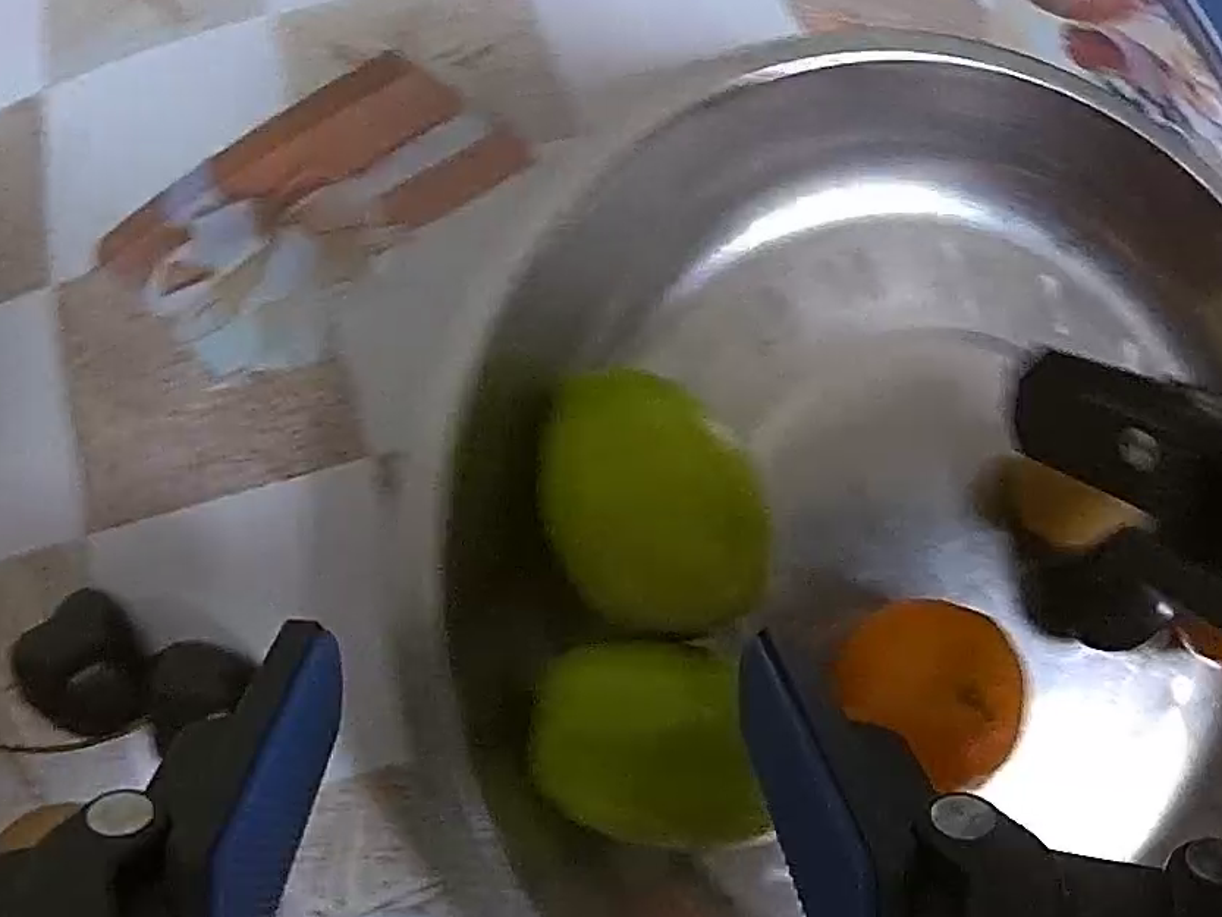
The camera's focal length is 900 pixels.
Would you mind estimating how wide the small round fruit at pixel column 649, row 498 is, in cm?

about 3.8 cm

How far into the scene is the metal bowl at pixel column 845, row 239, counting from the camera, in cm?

about 19.8 cm

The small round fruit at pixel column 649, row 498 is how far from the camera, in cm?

about 15.2 cm

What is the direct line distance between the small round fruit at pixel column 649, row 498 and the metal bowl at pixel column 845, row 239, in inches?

about 3.5 in

